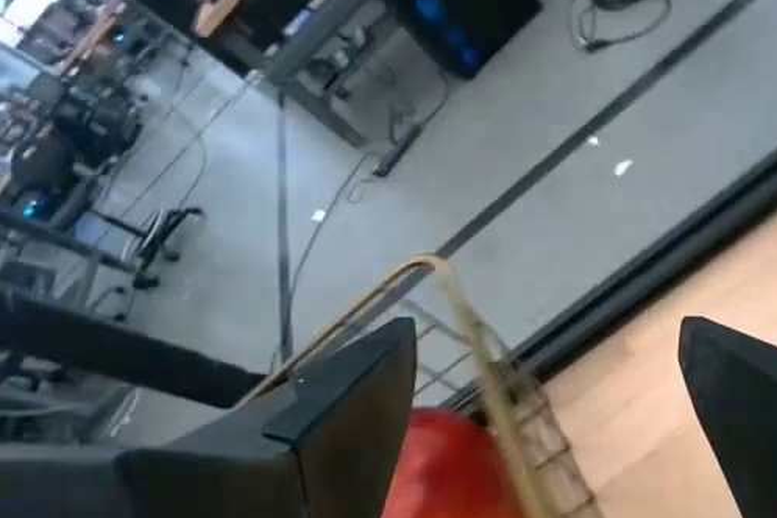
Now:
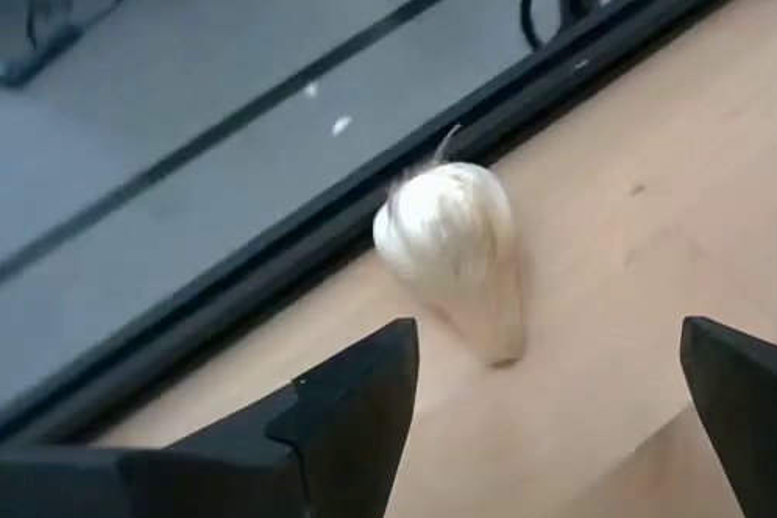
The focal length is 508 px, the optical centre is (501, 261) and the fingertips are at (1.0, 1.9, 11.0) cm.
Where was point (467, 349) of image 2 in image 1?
out of view
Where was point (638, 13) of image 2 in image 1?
out of view
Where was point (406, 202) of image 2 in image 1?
out of view
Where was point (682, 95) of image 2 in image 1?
out of view
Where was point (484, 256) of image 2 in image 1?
out of view
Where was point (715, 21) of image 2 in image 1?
out of view
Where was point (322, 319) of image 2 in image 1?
[736, 268]
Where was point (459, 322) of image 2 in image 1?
out of view
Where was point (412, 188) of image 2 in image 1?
out of view
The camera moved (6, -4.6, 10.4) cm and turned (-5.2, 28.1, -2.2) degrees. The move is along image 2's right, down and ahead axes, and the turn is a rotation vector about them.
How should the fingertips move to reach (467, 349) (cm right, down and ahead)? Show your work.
Same point in image 1: out of view, so can't triangulate
Estimated depth ≈ 17.0 cm
Right of the camera = (x - centre x) * depth / focal length = (467 - 501) * 17.0 / 508 = -1.1 cm
Down from the camera = (y - centre y) * depth / focal length = (349 - 261) * 17.0 / 508 = 2.9 cm
From the fingertips = (right, down, depth) - fingertips = (-1.1, 2.9, 17.0) - (1.0, 1.9, 11.0) = (-2.1, 1.0, 6.0) cm
Would the fingertips close on that exact spot? no
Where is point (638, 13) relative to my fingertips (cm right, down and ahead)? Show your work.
Same point in image 1: out of view, so can't triangulate
Estimated depth ≈ 19.9 cm
Right of the camera = (x - centre x) * depth / focal length = (638 - 501) * 19.9 / 508 = 5.4 cm
Down from the camera = (y - centre y) * depth / focal length = (13 - 261) * 19.9 / 508 = -9.7 cm
From the fingertips = (right, down, depth) - fingertips = (5.4, -9.7, 19.9) - (1.0, 1.9, 11.0) = (4.4, -11.6, 8.9) cm
Would the fingertips close on that exact spot? no
